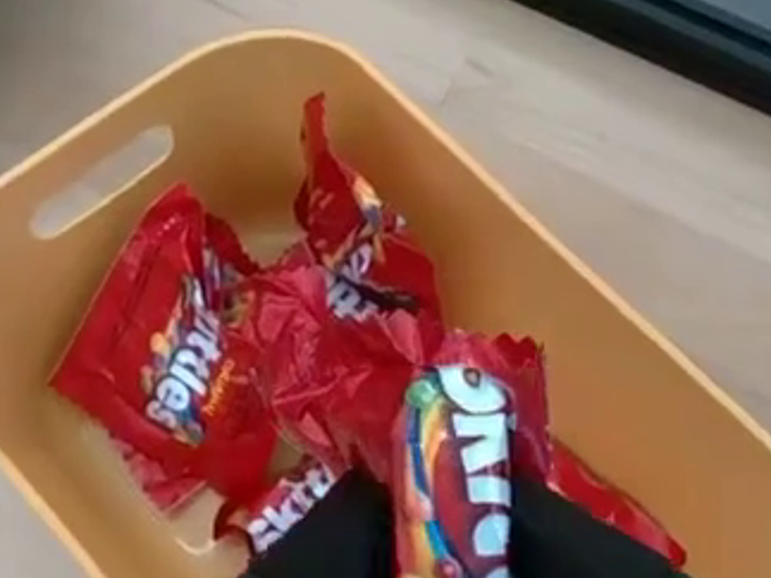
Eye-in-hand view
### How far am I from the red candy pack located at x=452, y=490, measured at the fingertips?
23 mm

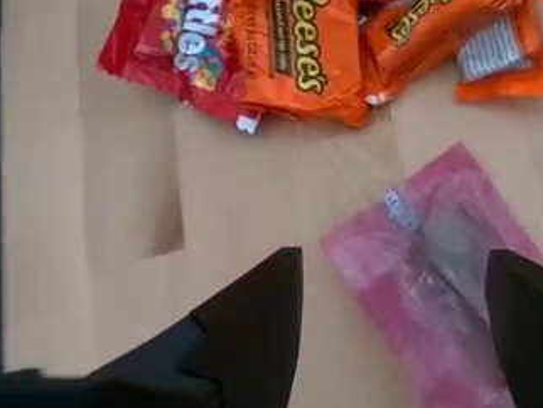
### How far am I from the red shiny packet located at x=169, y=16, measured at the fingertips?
166 mm

